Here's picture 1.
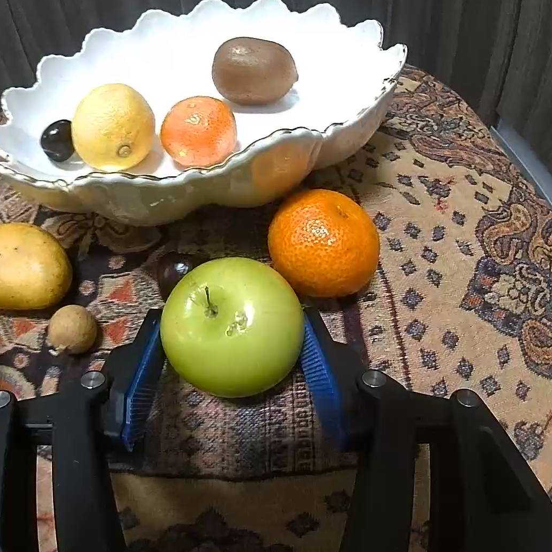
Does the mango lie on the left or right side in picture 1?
left
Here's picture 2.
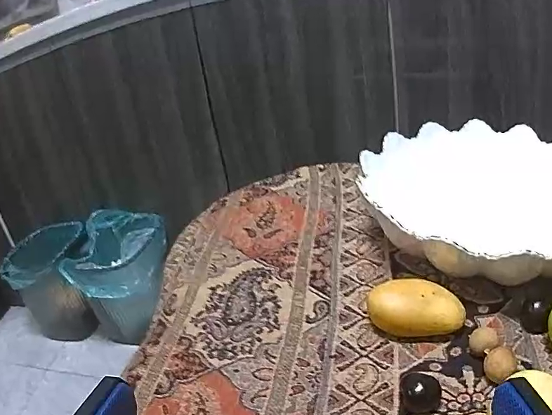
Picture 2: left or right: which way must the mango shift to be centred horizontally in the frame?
left
